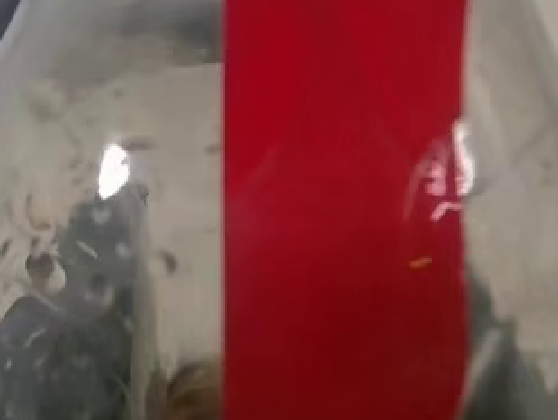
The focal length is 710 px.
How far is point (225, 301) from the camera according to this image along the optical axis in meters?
0.08

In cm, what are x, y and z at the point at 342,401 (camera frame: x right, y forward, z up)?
(0.5, 6.8, -1.7)

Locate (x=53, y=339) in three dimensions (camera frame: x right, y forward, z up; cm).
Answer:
(-2.4, 7.3, -1.4)

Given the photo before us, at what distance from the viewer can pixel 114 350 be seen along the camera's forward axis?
7.1 cm

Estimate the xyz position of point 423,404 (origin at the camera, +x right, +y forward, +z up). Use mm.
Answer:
(13, 68, -17)

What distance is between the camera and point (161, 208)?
0.14m

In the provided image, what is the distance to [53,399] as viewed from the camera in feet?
0.22

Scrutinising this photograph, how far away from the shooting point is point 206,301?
4.39 inches

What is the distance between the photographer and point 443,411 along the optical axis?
0.07 metres

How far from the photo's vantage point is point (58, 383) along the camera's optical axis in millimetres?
69

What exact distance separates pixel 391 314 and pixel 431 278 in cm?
2.2

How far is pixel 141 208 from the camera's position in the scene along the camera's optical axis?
14.3 centimetres

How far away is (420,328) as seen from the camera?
8.4cm
